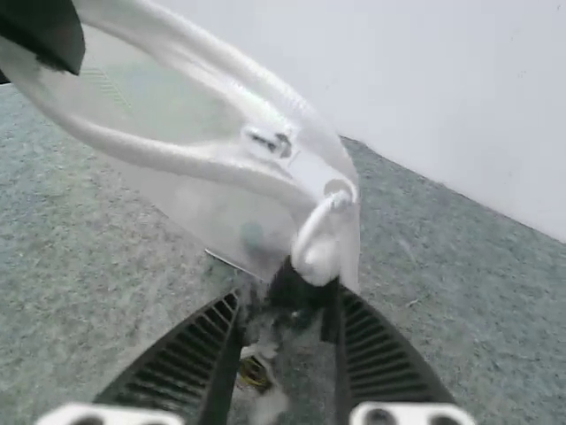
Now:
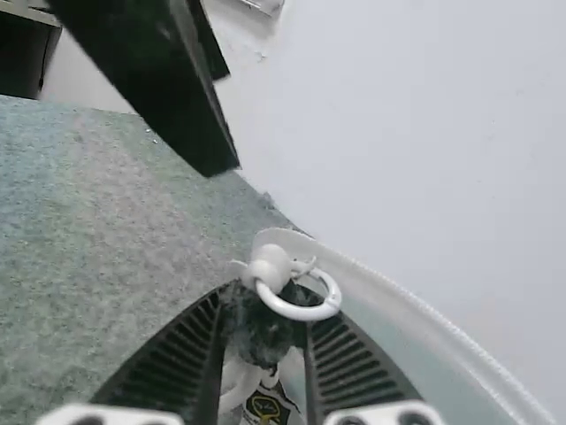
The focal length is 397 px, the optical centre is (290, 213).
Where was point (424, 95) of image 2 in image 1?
out of view
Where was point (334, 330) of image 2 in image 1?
on the gripper
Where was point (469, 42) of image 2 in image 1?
out of view
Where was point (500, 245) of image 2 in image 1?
out of view
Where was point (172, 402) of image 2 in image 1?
on the gripper
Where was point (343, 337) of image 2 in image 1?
on the gripper
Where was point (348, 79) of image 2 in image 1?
out of view
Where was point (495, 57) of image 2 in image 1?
out of view
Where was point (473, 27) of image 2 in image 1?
out of view
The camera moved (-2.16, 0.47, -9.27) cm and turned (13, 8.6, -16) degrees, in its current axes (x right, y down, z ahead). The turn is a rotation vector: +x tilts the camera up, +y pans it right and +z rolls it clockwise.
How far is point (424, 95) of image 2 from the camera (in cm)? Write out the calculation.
Match in image 1: out of view, so can't triangulate
Estimated depth ≈ 46.9 cm
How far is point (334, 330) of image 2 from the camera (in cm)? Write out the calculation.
Match in image 1: it moves with the camera, so can't triangulate
Estimated depth ≈ 10.7 cm
